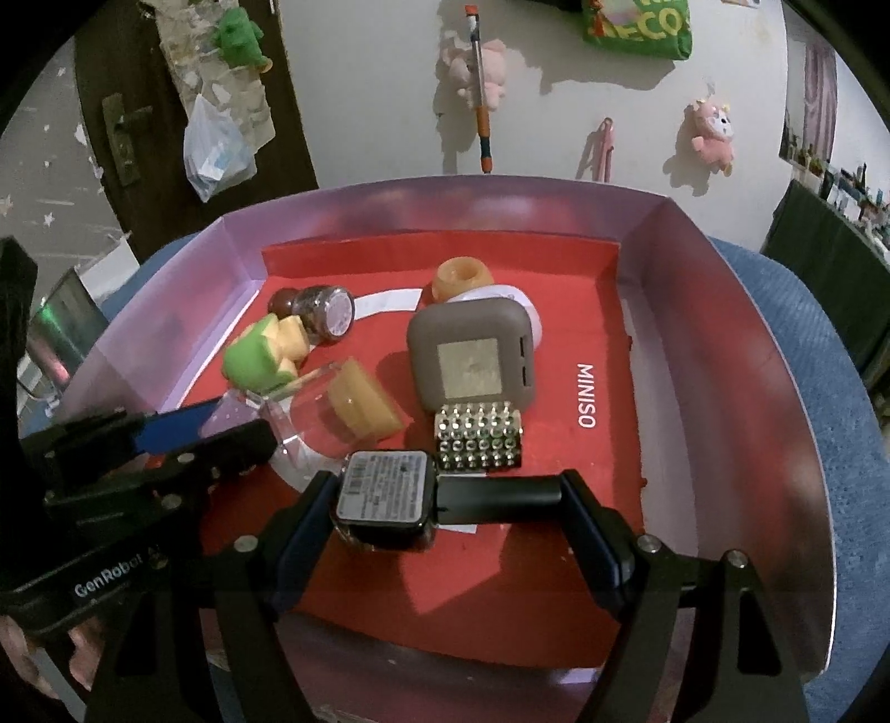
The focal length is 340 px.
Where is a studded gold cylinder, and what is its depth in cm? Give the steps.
Position in the image: (477, 437)
Endpoints: (435, 439), (522, 435)
Span in pixels = √((522 − 435)² + (439 − 435)²) = 87 px
Physical span ≈ 3.0 cm
Distance = focal length × physical span ÷ span in pixels = 340 × 3.0 ÷ 87 = 11.7 cm
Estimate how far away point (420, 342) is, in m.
0.129
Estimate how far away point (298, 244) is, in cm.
21.5
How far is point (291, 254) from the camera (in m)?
0.222
